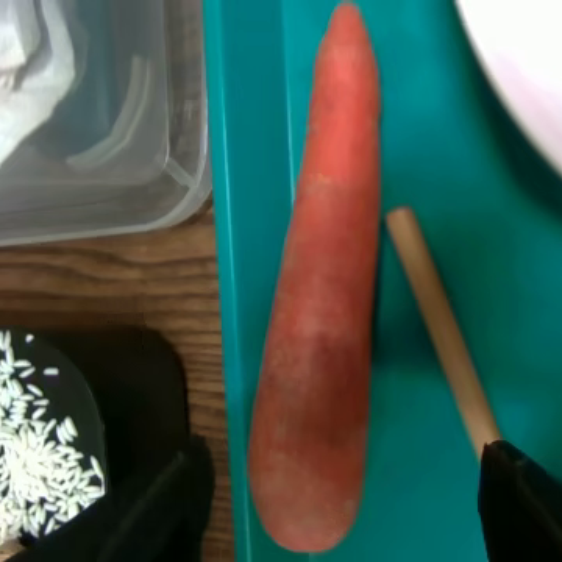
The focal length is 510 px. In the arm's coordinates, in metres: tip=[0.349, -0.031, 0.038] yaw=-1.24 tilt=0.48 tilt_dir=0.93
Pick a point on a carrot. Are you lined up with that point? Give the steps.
Carrot: at (309, 408)
Going straight down, the gripper lands at: (375, 417)
Gap right in the picture ≈ -0.012 m
Gap up in the picture ≈ 0.004 m
Picture right, in the arm's axes = (cos(yaw), sin(yaw)) = (cos(-1.24), sin(-1.24)) = (0.325, -0.946)
Picture up, in the arm's axes = (-sin(yaw), cos(yaw)) = (0.946, 0.325)
Move = gap right × picture right + gap up × picture up = -0.012 × (0.325, -0.946) + 0.004 × (0.946, 0.325) = (0.000, 0.013) m
New position = tip + move = (0.349, -0.031) + (0.000, 0.013) = (0.349, -0.018) m
Length of the move = √(0.000² + 0.013²) = 0.013 m
Lined up (within 0.02 m)? 0.013 < 0.02, so yes
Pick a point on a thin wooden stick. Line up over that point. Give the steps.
Thin wooden stick: at (403, 227)
Going straight down, the gripper lands at: (375, 417)
Gap right in the picture ≈ 0.004 m
Gap up in the picture ≈ 0.045 m
Picture right, in the arm's axes = (cos(yaw), sin(yaw)) = (cos(-1.24), sin(-1.24)) = (0.325, -0.946)
Picture up, in the arm's axes = (-sin(yaw), cos(yaw)) = (0.946, 0.325)
Move = gap right × picture right + gap up × picture up = 0.004 × (0.325, -0.946) + 0.045 × (0.946, 0.325) = (0.044, 0.011) m
New position = tip + move = (0.349, -0.031) + (0.044, 0.011) = (0.393, -0.020) m
Length of the move = √(0.044² + 0.011²) = 0.045 m
Lined up already (within 0.02 m)? 0.045 ≥ 0.02, so no
